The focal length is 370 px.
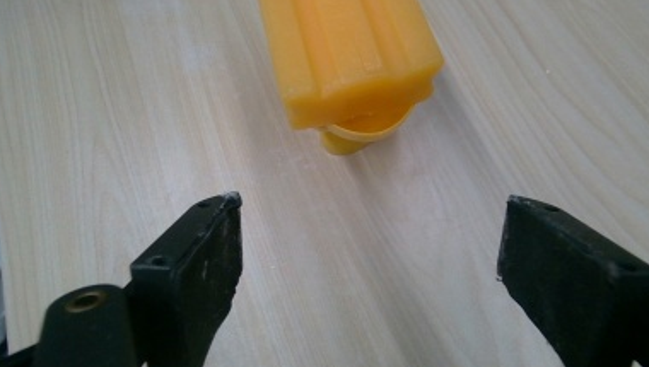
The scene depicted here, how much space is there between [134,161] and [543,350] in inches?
10.47

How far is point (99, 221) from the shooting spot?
0.234 m

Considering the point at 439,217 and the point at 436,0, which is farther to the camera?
the point at 436,0

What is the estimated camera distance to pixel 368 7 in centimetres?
16.5

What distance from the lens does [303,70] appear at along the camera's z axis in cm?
15.5

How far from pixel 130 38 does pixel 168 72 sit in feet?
0.158

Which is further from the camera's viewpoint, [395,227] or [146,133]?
[146,133]

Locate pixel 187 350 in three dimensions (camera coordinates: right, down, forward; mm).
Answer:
(-26, 31, 69)

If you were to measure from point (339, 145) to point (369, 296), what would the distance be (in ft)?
0.290

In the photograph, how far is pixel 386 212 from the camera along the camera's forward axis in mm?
219

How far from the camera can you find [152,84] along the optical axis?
0.268 meters

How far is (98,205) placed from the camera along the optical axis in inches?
9.36

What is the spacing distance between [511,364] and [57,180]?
0.294 meters

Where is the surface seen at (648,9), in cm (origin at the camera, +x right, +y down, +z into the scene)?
(22.9, -12.3, 25.6)

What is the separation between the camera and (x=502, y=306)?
19.5 cm

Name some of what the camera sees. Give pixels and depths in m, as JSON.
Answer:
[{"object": "toy", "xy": [349, 52], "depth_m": 0.156}]

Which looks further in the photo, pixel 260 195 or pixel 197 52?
pixel 197 52

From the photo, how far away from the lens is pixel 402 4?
16.5 centimetres
